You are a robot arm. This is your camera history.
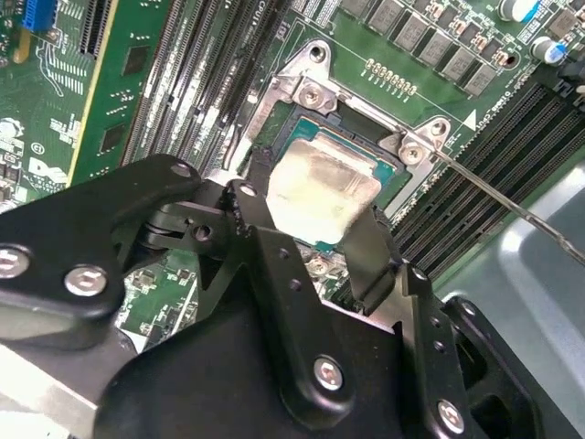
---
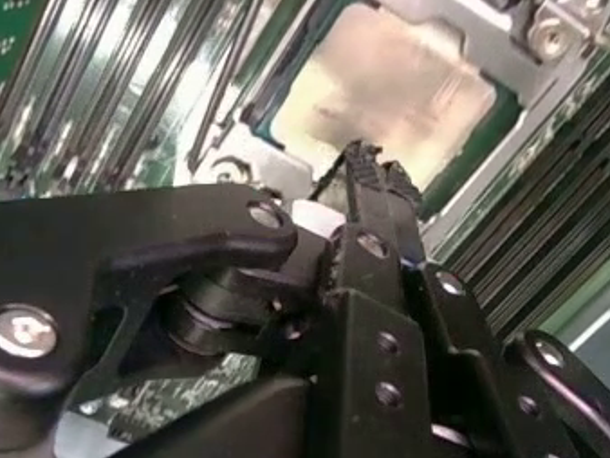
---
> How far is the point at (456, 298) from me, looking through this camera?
approx. 123 millimeters
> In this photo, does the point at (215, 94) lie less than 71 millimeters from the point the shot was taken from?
no
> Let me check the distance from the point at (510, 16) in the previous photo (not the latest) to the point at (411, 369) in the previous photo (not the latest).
approx. 112 millimeters
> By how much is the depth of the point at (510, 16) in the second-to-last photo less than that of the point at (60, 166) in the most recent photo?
64 millimeters
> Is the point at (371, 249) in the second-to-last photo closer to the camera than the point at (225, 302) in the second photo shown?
no
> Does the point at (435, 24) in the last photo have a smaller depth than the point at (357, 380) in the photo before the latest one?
no
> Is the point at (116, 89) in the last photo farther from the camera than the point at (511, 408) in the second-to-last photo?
yes
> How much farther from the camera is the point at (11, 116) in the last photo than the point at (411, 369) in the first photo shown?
96 millimeters
